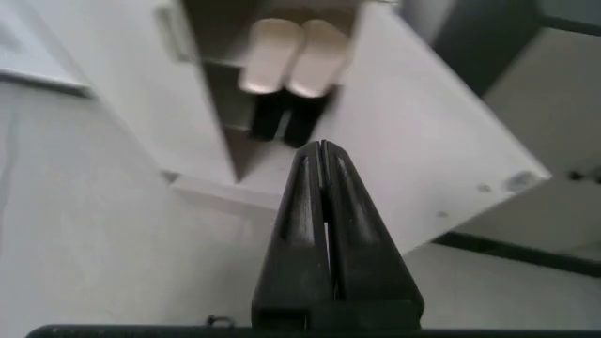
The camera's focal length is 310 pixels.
<question>Out of the spot at <593, 104> and the spot at <44, 170>, which is closer in?</question>
<answer>spot at <593, 104></answer>
<question>Checking: how far is the spot at <45, 213> from my camera right now? (Unit: metres)</question>
<answer>1.22</answer>
<question>Find the depth of the spot at <18, 161>. (Unit: metres)</question>
<answer>1.33</answer>
<question>So how far away from us is the spot at <116, 201> in this picture? (Unit: metres)</question>
<answer>1.24</answer>
<question>how far away is the spot at <34, 179> from the camera in this shot
(Unit: metres)</question>
<answer>1.30</answer>
<question>Estimate the camera's range to the spot at <63, 121>. (Unit: metres)</question>
<answer>1.38</answer>
<question>How much is the distance from the spot at <593, 104> to the spot at <63, 121>? (Unit: metres)</question>
<answer>1.76</answer>
